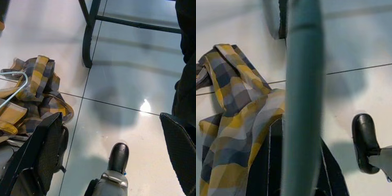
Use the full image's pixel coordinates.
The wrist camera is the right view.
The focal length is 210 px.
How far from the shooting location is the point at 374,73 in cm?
71.3

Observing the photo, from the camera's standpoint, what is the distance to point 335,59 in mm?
695

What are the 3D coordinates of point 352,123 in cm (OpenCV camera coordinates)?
(18.9, 8.4, 70.1)

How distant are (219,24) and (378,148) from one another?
63.0 centimetres

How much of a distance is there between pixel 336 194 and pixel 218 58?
556mm

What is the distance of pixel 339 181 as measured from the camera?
0.235 ft

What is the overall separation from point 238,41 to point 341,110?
0.400 meters

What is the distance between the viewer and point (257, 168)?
0.072 m

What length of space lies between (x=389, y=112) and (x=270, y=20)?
0.490m

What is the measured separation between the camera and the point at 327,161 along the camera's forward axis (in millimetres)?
78

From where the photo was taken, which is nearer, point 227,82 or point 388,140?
point 227,82

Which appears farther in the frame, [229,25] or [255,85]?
[229,25]

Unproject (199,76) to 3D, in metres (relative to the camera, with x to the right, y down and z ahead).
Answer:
(-0.282, -0.063, 0.610)

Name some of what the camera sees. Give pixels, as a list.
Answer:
- plaid shirt [227,131]
- hanger [300,104]

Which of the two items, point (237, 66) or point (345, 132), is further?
point (345, 132)

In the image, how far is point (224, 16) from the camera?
2.149ft

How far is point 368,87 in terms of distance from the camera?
2.331ft

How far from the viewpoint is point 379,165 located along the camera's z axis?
1.806ft
